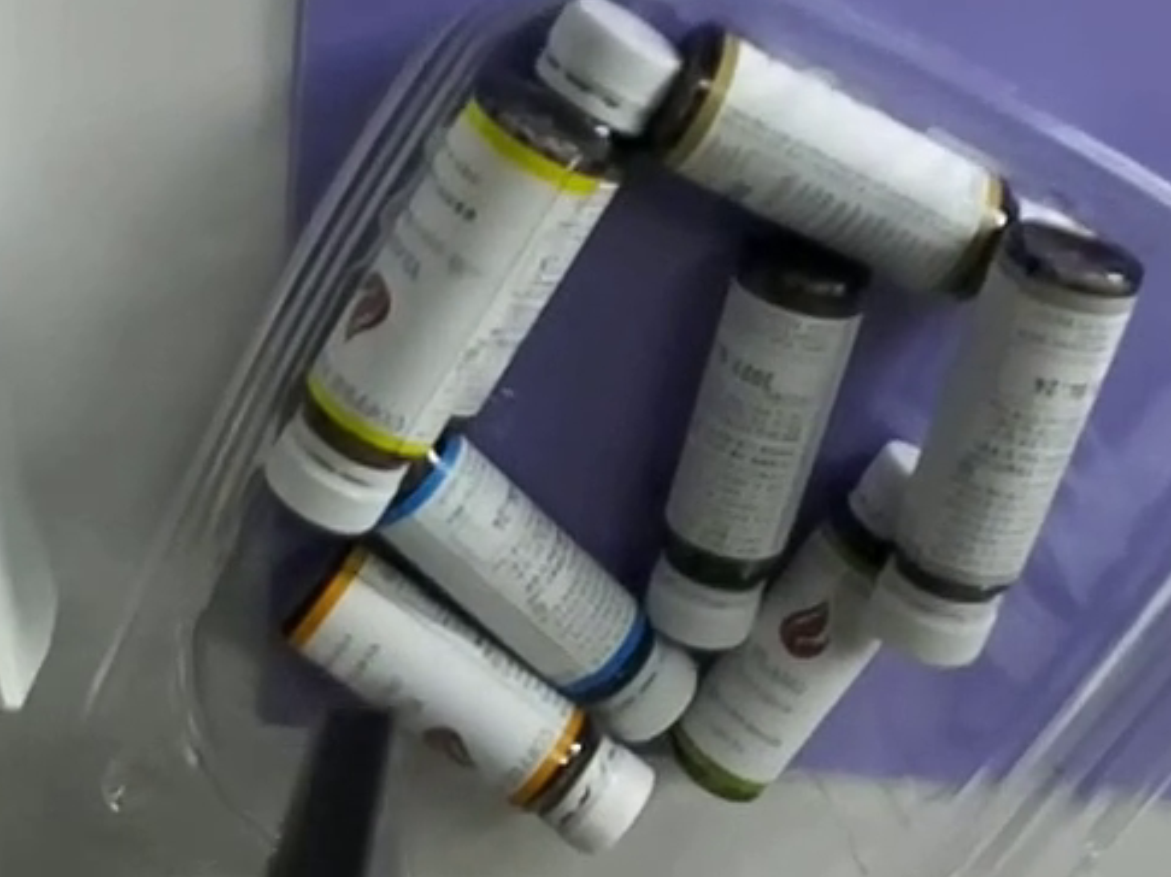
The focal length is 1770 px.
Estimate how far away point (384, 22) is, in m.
0.300
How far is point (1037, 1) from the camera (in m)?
0.303
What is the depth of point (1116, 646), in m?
0.372
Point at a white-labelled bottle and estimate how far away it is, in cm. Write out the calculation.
Position in the image: (1051, 314)
Endpoints: (911, 654), (1085, 229)
Apparent span = √((1085 − 911)² + (654 − 229)²) = 459 px
Actual span ≈ 8.0 cm
Depth = focal length × actual span ÷ apparent span = 1770 × 8.0 ÷ 459 = 30.8 cm
